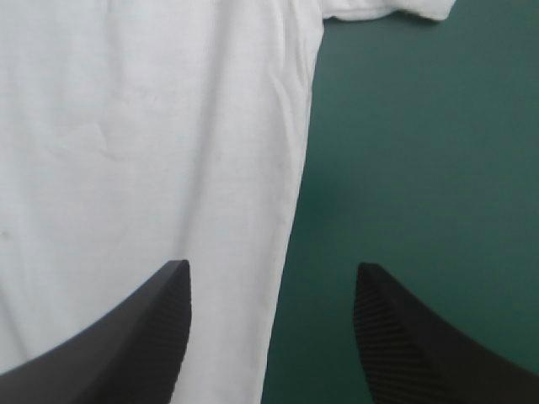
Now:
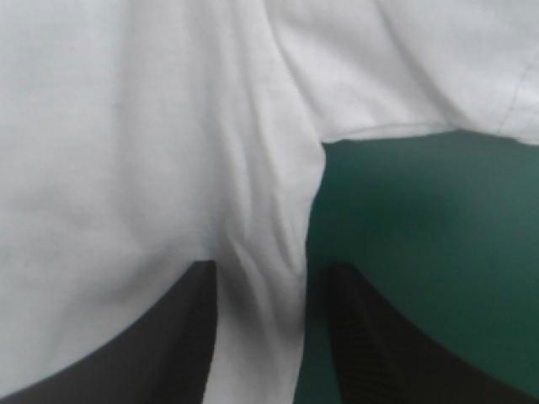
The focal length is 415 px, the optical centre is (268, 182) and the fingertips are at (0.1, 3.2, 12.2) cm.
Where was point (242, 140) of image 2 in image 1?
[281, 11]
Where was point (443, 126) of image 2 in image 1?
[383, 9]
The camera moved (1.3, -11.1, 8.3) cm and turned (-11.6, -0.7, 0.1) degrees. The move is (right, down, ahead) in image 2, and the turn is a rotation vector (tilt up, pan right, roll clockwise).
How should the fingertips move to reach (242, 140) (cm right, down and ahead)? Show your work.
Match in image 1: (281, 11)
Lens distortion: small
Without the rotation = (281, 11) rotated by (11.6, 0.7, -0.1) degrees = (287, -98)
Parallax in y = -98 − 140 = -238 px
Pixels from centre = -98 − 182 = -280 px
Depth = (focal length × move down − pixels from centre × move ahead) ÷ parallax = (415 × (-11.1) − (-280) × 8.3) ÷ (-238) = (-4606.5 − (-2324)) ÷ (-238) = -2282.5 ÷ (-238) = 9.6 cm
Right of the camera = (x − centre x) × depth ÷ focal length = (242 − 268) × 9.6 ÷ 415 = -0.6 cm
Down from the camera = (y − centre y) × depth ÷ focal length = (140 − 182) × 9.6 ÷ 415 = -1.0 cm
Offset = (right, down, depth) − fingertips = (-0.6, -1.0, 9.6) − (0.1, 3.2, 12.2) = (-0.7, -4.2, -2.6) cm
Is that point where the fingertips would close? no
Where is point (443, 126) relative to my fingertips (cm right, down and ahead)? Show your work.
Match in image 1: (383, 9)
Lens distortion: small
Without the rotation = (383, 9) rotated by (11.6, 0.7, -0.1) degrees = (402, -102)
Parallax in y = -102 − 126 = -228 px
Pixels from centre = -102 − 182 = -284 px
Depth = (focal length × move down − pixels from centre × move ahead) ÷ parallax = (415 × (-11.1) − (-284) × 8.3) ÷ (-228) = (-4606.5 − (-2357.2)) ÷ (-228) = -2249.3 ÷ (-228) = 9.9 cm
Right of the camera = (x − centre x) × depth ÷ focal length = (443 − 268) × 9.9 ÷ 415 = 4.2 cm
Down from the camera = (y − centre y) × depth ÷ focal length = (126 − 182) × 9.9 ÷ 415 = -1.3 cm
Offset = (right, down, depth) − fingertips = (4.2, -1.3, 9.9) − (0.1, 3.2, 12.2) = (4.1, -4.5, -2.3) cm
Is that point where the fingertips would close? no
